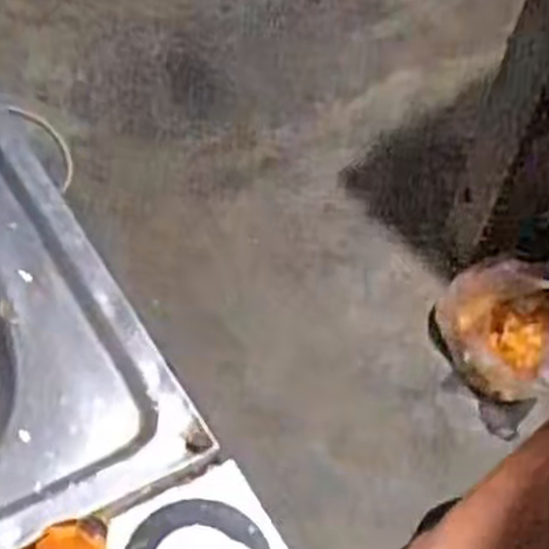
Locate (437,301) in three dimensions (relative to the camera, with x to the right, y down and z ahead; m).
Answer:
(0.257, 0.047, 1.564)

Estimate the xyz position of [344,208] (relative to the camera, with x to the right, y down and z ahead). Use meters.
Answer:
(0.111, -0.104, 1.618)

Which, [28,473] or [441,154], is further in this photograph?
[441,154]

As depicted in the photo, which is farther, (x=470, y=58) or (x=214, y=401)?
(x=470, y=58)

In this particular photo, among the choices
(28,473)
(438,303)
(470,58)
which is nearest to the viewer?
(28,473)

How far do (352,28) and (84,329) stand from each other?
4.482 ft

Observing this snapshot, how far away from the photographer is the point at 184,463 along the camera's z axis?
0.538m

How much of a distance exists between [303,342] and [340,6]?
0.655 metres

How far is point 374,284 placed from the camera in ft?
5.154

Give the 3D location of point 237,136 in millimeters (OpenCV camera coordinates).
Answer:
(-69, -240, 1735)

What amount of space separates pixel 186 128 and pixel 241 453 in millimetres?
614

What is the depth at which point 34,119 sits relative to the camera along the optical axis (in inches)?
60.35

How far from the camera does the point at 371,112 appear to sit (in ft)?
6.201

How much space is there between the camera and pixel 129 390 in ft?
1.842

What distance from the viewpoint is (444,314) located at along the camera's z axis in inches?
60.95

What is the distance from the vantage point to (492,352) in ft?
4.798

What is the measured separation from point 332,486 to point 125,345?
0.884m

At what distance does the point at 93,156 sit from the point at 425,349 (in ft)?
2.010

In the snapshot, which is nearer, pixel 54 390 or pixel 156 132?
pixel 54 390

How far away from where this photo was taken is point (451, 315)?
60.47 inches

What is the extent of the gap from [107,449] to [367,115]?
1.420m

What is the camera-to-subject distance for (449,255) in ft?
5.169

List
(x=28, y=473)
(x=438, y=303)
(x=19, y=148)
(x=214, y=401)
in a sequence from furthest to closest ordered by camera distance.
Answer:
(x=438, y=303) → (x=214, y=401) → (x=19, y=148) → (x=28, y=473)
